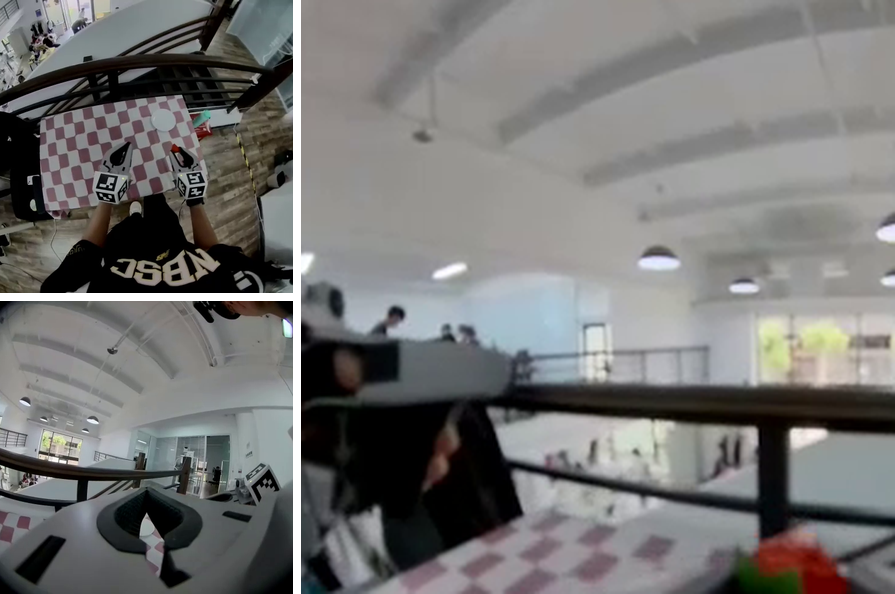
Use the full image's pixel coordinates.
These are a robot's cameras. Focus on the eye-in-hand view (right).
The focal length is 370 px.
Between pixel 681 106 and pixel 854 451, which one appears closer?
pixel 854 451

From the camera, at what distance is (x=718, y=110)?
431.9 centimetres

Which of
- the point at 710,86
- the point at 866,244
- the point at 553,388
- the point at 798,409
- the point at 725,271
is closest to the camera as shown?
the point at 798,409

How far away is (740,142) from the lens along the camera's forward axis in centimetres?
461.7

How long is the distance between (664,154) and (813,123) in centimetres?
212.2

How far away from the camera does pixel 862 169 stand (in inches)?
173.39

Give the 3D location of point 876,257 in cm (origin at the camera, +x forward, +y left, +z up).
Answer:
(551.9, -488.8, 103.3)

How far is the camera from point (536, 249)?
6442 millimetres

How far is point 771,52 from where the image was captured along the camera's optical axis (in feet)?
10.351

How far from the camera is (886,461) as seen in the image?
1.442m

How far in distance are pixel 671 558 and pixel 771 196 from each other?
610.3cm

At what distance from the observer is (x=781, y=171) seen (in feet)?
16.806

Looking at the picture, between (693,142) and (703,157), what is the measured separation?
0.279m

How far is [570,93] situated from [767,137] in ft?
7.822

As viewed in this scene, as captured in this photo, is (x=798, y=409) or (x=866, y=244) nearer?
(x=798, y=409)

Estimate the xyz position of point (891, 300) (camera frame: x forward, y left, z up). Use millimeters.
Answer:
(5130, -5004, 203)

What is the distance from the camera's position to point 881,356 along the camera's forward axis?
16.664 feet
